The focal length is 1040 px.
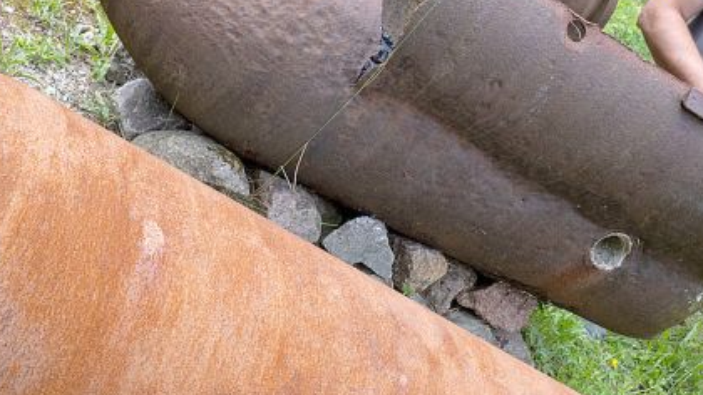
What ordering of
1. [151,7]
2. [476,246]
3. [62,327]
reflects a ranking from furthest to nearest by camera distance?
[476,246], [151,7], [62,327]

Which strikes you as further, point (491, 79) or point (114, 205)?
point (491, 79)

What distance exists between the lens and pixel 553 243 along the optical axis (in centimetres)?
364

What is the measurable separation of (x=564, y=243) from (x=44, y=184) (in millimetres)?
2308

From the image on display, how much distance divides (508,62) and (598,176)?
52cm

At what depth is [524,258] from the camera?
3.68 m

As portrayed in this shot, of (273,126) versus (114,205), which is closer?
(114,205)

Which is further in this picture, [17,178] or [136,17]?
[136,17]

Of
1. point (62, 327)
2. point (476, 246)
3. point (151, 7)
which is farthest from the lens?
point (476, 246)

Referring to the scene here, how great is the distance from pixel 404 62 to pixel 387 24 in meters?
0.16

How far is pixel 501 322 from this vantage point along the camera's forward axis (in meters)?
3.89

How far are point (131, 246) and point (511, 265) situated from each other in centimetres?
214

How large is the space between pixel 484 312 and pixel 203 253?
2.12m

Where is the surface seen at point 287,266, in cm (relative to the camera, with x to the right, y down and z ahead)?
(-13, 14, 210)

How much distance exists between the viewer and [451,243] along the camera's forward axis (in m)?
3.63

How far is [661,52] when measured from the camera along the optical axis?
187 inches

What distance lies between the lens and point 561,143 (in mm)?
3384

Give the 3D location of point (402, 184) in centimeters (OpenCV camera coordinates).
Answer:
(16, -4, 342)

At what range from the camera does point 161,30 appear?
10.1 ft

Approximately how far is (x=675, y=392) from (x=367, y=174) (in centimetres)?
194

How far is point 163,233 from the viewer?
186 cm

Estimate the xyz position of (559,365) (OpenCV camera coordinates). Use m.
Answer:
(0.80, 0.66, 4.14)

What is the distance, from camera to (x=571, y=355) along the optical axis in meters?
4.19
